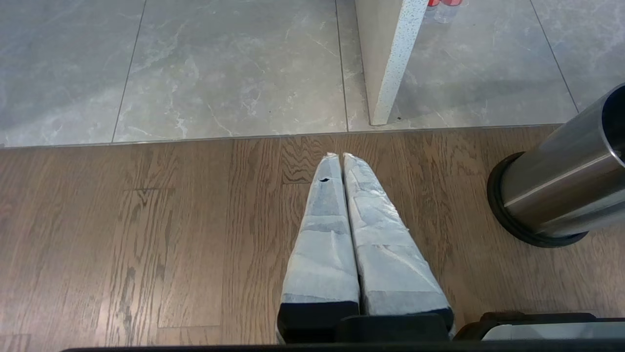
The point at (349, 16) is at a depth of 1.001 metres.
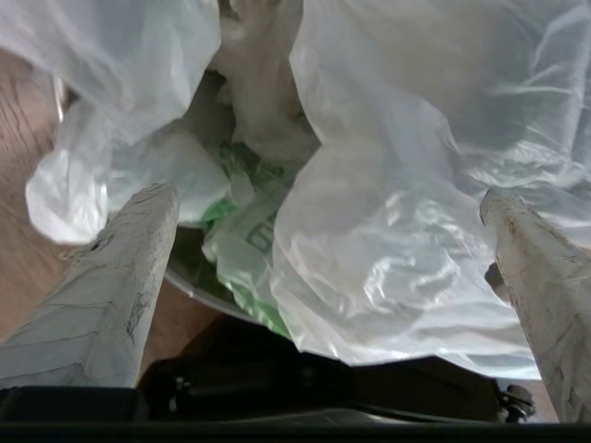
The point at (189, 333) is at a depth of 0.678 metres.
